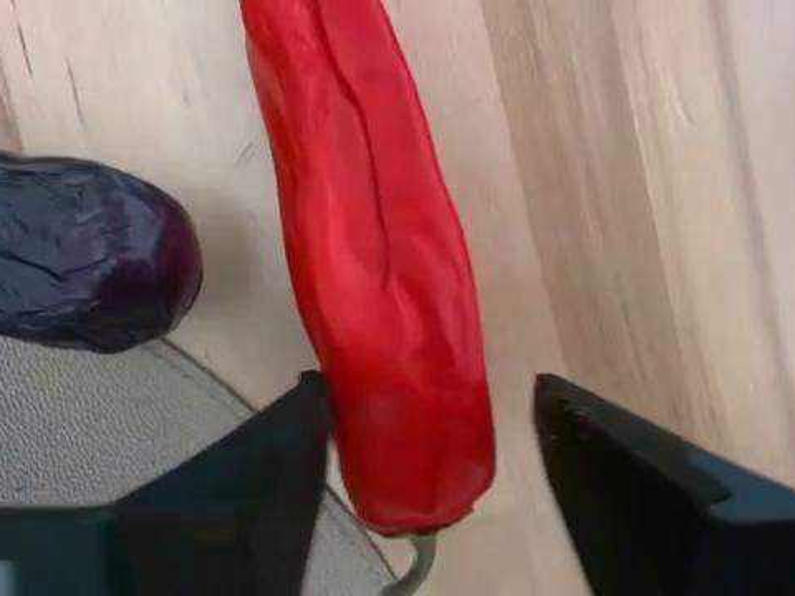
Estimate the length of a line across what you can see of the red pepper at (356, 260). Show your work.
True size: about 3.2 cm
Edge pixels: (290, 274), (462, 240)
Size in pixels = sqrt((462 - 290)^2 + (274 - 240)^2) = 175 px
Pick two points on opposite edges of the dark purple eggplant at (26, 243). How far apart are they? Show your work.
True size: about 3.2 cm
Edge pixels: (13, 337), (39, 160)
Size in pixels = sqrt((39 - 13)^2 + (337 - 160)^2) = 179 px
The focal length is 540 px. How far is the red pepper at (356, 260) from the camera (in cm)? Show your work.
Depth = focal length * true size / size in pixels = 540 * 3.2 / 175 = 9.9 cm
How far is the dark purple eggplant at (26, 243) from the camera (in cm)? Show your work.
Depth = focal length * true size / size in pixels = 540 * 3.2 / 179 = 9.7 cm
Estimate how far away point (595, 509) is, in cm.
8.2
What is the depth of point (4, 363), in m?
0.131
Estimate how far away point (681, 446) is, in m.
0.073
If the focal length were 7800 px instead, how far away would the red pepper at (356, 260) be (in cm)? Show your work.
Depth = focal length * true size / size in pixels = 7800 * 3.2 / 175 = 142.6 cm
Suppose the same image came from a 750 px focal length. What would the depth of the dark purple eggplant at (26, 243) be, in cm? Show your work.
Depth = focal length * true size / size in pixels = 750 * 3.2 / 179 = 13.4 cm
